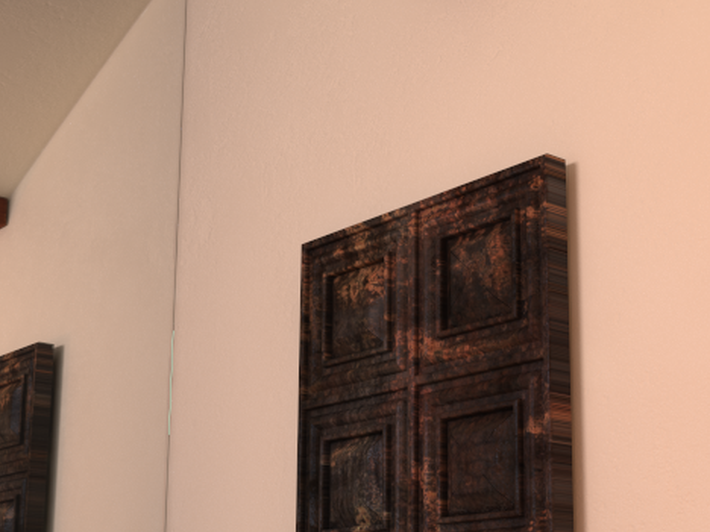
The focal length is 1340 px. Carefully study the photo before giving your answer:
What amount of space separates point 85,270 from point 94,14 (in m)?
0.62

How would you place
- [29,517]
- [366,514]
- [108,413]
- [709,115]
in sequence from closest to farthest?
[709,115]
[366,514]
[29,517]
[108,413]

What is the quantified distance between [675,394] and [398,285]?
2.02 feet

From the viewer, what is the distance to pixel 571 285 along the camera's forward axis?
7.02ft

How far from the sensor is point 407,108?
2.59 metres

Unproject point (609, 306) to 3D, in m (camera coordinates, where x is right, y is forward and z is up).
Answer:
(0.39, 2.07, -0.06)

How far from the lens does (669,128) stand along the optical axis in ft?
6.77

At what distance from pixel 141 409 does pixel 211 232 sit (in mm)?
424

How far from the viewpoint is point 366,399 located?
7.85 feet

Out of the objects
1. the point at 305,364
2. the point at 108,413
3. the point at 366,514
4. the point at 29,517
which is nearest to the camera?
the point at 366,514

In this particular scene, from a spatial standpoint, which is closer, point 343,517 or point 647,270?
point 647,270

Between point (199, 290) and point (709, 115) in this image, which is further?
point (199, 290)

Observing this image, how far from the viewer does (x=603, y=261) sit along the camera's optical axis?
2.10 metres

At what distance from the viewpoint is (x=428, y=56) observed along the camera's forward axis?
257cm

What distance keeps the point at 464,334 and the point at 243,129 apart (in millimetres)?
994

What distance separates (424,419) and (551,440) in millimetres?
298

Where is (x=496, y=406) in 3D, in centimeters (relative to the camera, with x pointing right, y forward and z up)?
(22, 212, -22)

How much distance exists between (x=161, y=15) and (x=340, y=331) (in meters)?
1.17

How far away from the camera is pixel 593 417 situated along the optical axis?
2039 millimetres

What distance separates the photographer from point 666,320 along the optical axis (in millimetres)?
1973

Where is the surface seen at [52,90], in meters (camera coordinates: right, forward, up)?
(-0.66, 3.04, 0.38)

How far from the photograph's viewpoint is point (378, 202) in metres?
2.58

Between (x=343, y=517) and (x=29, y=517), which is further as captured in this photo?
(x=29, y=517)
